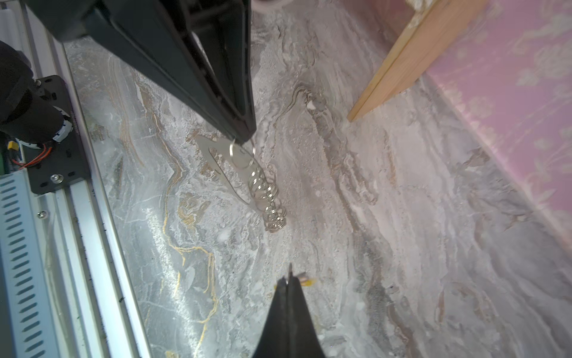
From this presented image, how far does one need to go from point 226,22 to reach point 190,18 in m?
0.040

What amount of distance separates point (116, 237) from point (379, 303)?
414 mm

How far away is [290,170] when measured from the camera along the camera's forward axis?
14.57 inches

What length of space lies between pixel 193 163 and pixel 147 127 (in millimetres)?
106

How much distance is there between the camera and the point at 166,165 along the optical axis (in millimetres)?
342

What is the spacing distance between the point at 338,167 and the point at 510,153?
39.7 centimetres

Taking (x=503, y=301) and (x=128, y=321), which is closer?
(x=128, y=321)

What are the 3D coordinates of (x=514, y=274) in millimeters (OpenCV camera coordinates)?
(413, 172, 366)

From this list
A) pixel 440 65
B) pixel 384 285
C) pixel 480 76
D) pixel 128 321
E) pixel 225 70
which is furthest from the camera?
pixel 440 65

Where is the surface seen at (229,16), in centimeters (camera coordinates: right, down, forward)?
(-3.0, -7.7, 10.5)

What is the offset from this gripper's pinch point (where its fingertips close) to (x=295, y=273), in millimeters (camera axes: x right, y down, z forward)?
(14, 96, 222)

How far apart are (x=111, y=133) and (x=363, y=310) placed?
0.499m

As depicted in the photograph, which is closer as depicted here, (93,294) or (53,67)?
(93,294)

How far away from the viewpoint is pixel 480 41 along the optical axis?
41.6cm

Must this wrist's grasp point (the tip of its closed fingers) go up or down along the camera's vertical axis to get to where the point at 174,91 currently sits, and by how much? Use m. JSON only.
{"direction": "up", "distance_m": 0.088}

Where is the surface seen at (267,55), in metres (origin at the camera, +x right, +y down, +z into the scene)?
(-0.044, -0.250, 0.451)

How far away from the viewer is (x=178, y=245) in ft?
1.004

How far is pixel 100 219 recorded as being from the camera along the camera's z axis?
30.4 centimetres

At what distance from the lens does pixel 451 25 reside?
305 mm

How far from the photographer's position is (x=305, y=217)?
34.6 centimetres

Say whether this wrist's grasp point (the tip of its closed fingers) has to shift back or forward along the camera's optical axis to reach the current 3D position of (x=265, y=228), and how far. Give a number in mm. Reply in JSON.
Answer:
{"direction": "forward", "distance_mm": 232}

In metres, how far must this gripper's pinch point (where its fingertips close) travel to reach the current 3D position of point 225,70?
0.117

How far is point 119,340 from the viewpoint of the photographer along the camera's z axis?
26.2 cm

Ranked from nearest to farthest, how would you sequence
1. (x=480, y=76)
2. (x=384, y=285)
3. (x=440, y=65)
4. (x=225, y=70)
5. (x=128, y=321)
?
(x=225, y=70) → (x=128, y=321) → (x=384, y=285) → (x=480, y=76) → (x=440, y=65)

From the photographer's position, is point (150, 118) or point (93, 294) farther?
point (150, 118)

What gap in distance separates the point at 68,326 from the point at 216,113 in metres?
0.358

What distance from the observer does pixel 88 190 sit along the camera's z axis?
1.029ft
